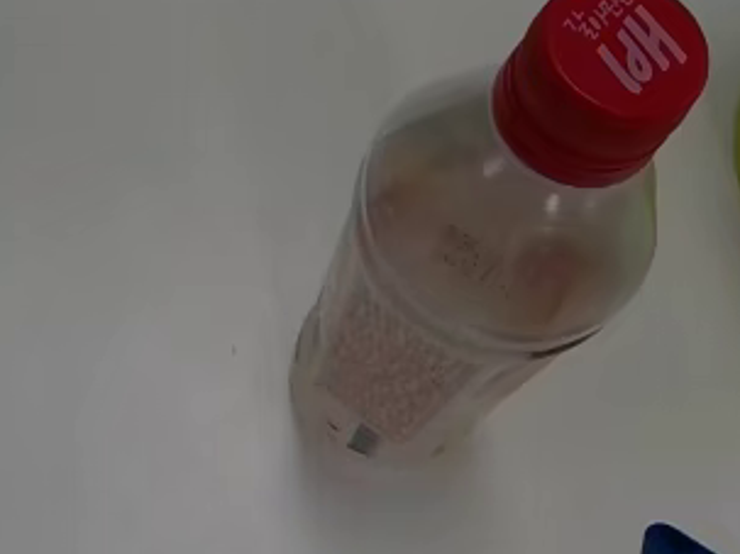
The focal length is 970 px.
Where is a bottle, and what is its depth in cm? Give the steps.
Pixel: (472, 240)
Opposite edges: (363, 170), (642, 272)
Apparent size = sqrt((642 - 363)**2 + (272 - 170)**2) = 297 px
Real size ~ 6.3 cm
Depth = focal length * real size / apparent size = 970 * 6.3 / 297 = 20.6 cm
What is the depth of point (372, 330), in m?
0.24
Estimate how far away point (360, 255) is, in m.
0.22
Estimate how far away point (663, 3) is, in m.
0.16
